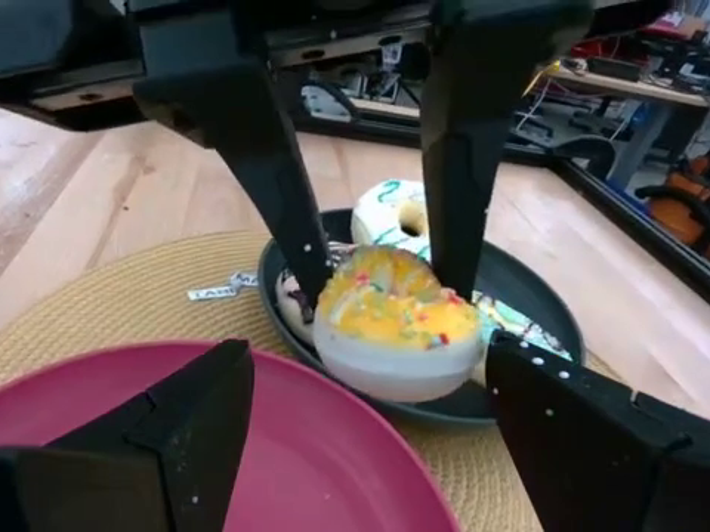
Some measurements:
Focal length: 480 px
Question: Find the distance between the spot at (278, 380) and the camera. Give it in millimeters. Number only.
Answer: 217

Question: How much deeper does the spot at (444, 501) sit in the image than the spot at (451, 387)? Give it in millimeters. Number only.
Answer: 80

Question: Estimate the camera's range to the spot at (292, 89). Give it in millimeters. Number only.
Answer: 564

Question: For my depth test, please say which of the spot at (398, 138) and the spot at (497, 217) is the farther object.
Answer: spot at (398, 138)

